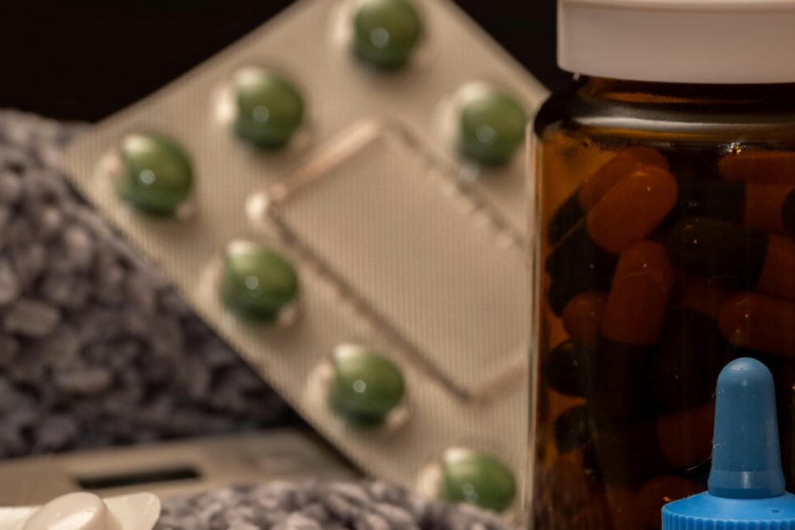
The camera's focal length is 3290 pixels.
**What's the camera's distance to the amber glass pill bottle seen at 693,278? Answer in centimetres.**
41.7 centimetres

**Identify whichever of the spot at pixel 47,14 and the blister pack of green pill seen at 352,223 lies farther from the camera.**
the spot at pixel 47,14

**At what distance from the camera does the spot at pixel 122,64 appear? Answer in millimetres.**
641 millimetres

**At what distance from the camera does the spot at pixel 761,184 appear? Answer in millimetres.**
413 millimetres

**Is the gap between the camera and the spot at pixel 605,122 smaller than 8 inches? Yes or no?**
no

